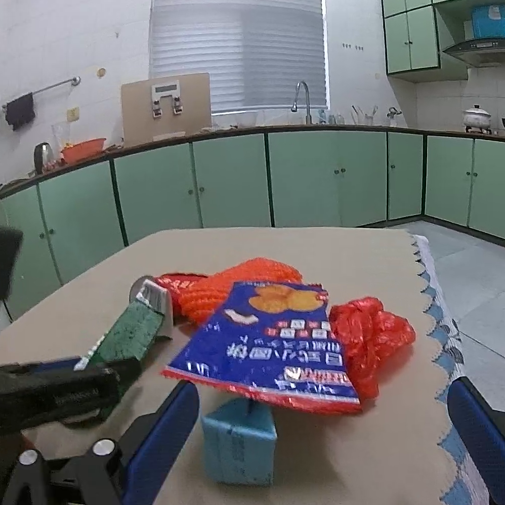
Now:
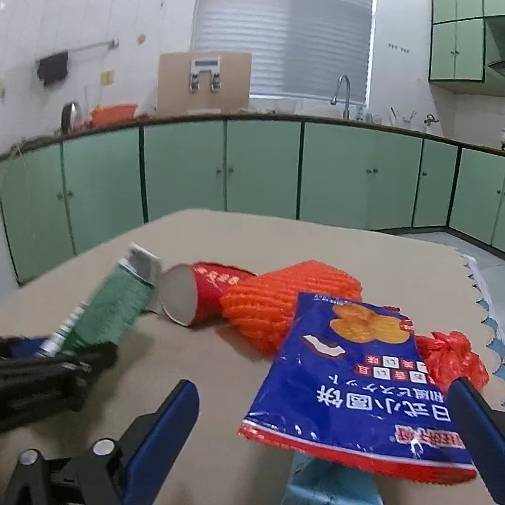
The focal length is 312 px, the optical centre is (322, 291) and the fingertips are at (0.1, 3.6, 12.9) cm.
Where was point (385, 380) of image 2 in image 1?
[289, 337]
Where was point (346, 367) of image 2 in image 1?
[257, 330]
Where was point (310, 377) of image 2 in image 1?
[224, 338]
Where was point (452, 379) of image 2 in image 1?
[352, 335]
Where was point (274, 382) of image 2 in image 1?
[194, 343]
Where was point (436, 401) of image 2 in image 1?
[332, 350]
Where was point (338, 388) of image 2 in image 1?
[246, 344]
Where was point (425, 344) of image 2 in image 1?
[338, 310]
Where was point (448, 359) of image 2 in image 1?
[352, 317]
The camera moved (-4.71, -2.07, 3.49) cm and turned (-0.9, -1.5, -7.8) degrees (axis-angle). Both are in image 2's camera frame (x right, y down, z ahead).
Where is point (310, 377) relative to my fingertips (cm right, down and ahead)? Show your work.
In image 1: (224, 338)
Lens distortion: too large to triangulate
Estimated depth ≈ 12.5 cm
Right of the camera = (x - centre x) · depth / focal length = (310 - 322) · 12.5 / 312 = -0.5 cm
Down from the camera = (y - centre y) · depth / focal length = (377 - 291) · 12.5 / 312 = 3.4 cm
Offset = (right, down, depth) - fingertips = (-0.5, 3.4, 12.5) - (0.1, 3.6, 12.9) = (-0.6, -0.2, -0.4) cm
Would the fingertips close on that exact spot? yes
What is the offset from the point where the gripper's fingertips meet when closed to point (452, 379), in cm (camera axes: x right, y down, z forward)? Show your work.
In image 1: (352, 335)
Lens distortion: too large to triangulate
Estimated depth ≈ 14.8 cm
Right of the camera ≈ 6.8 cm
Down from the camera ≈ 4.6 cm
Offset = (right, down, depth) - fingertips = (6.8, 4.6, 14.8) - (0.1, 3.6, 12.9) = (6.7, 1.0, 1.9) cm
Would the fingertips close on that exact spot? no
